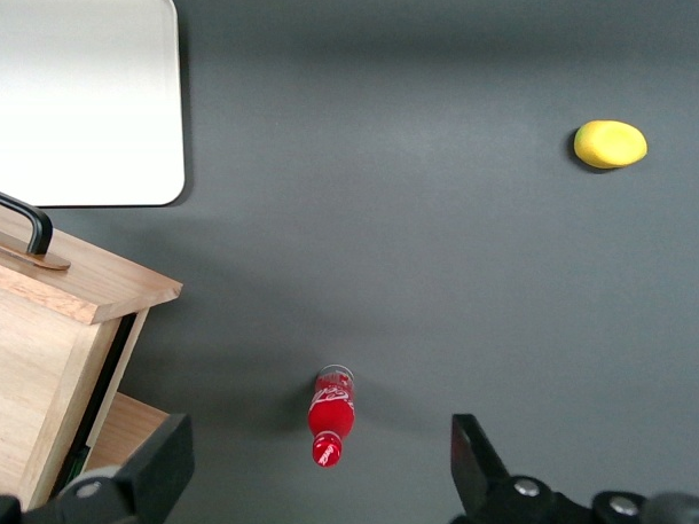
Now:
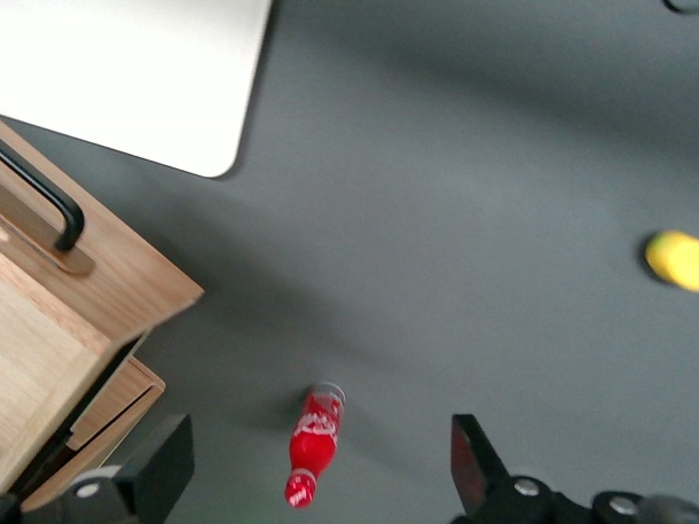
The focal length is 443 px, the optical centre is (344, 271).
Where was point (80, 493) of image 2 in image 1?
on the gripper
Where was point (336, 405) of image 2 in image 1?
[344, 379]
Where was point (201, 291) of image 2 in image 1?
[179, 285]
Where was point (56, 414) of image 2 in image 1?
[66, 416]
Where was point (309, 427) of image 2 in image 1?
[322, 398]
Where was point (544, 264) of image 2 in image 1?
[490, 188]
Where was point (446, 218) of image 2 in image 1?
[389, 175]
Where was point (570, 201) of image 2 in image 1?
[492, 126]
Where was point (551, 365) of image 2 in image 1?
[531, 279]
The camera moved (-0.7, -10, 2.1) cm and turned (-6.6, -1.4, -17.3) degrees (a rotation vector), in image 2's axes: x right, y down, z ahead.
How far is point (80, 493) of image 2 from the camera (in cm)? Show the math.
In image 1: it moves with the camera, so can't triangulate
Depth by eye ≈ 9.9 cm
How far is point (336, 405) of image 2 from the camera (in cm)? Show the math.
In image 1: (344, 379)
Lens distortion: small
Corrected for the turn = (344, 379) rotated by (6.6, 1.4, 17.3) degrees = (331, 324)
Parallax in y = 324 − 405 = -81 px
Pixels from centre = 324 − 271 = 53 px
Depth = (focal length × move down − pixels from centre × move ahead) / parallax = (443 × (-10) − 53 × 2.1) / (-81) = (-4430 − 111.3) / (-81) = -4541.3 / (-81) = 56.1 cm
